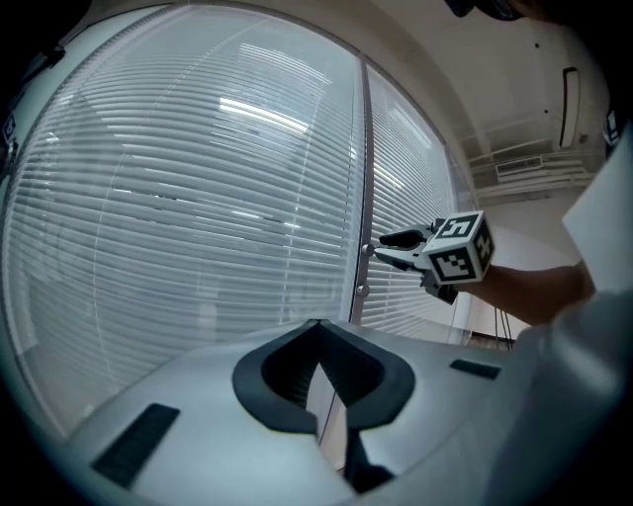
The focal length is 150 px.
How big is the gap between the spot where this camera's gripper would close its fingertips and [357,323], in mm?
282

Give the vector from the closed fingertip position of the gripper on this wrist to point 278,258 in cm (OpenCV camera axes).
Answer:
(-7.9, -4.1, 15.7)

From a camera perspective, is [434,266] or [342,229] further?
[342,229]

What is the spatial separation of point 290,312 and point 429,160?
1.01 meters

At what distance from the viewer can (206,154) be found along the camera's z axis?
20.0cm

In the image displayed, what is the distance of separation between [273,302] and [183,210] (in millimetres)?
222

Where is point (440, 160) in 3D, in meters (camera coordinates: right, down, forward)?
(0.862, -0.639, 0.771)

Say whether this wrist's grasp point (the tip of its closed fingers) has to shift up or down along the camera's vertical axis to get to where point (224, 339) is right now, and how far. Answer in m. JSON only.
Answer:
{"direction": "down", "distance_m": 0.100}

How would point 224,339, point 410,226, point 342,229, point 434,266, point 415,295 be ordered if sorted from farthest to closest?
point 415,295 > point 342,229 > point 410,226 > point 224,339 > point 434,266

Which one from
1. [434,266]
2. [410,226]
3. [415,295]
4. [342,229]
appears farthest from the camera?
[415,295]

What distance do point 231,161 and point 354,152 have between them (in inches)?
12.21

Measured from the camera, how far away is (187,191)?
18.9 centimetres

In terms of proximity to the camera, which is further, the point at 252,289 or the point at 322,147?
the point at 322,147

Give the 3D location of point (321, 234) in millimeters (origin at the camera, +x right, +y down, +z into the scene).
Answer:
(10, -36, 312)

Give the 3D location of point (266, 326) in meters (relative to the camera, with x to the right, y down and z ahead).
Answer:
(-0.094, 0.139, 0.251)

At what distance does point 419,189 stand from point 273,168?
0.61m

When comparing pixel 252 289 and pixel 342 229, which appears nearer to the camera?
pixel 252 289

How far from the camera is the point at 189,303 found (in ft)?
0.62

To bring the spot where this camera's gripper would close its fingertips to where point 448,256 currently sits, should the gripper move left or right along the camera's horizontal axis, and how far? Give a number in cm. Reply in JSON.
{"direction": "right", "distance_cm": 14.5}

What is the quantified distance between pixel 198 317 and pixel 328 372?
0.752 ft

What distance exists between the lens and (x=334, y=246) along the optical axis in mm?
325

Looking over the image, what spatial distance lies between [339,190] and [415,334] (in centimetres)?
64.7

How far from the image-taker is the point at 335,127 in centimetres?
33.3

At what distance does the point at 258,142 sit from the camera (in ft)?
0.80

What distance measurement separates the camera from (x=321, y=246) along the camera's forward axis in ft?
1.02

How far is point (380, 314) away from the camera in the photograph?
0.40 metres

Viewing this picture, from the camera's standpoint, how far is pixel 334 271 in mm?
324
